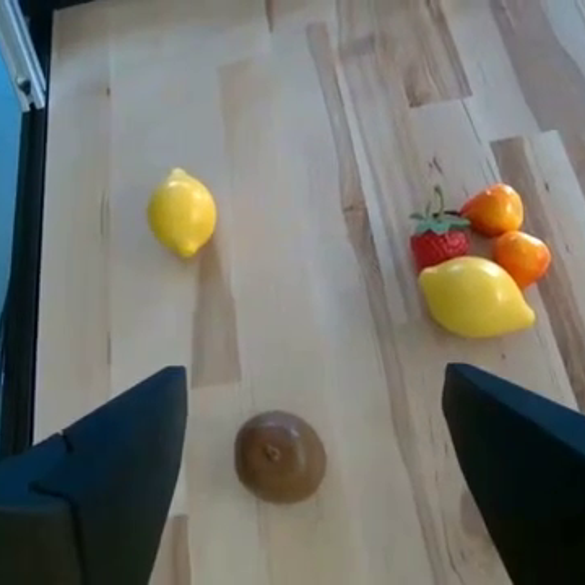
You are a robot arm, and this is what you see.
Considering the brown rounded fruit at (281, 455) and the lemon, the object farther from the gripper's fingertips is the lemon.
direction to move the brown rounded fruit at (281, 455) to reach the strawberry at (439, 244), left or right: right
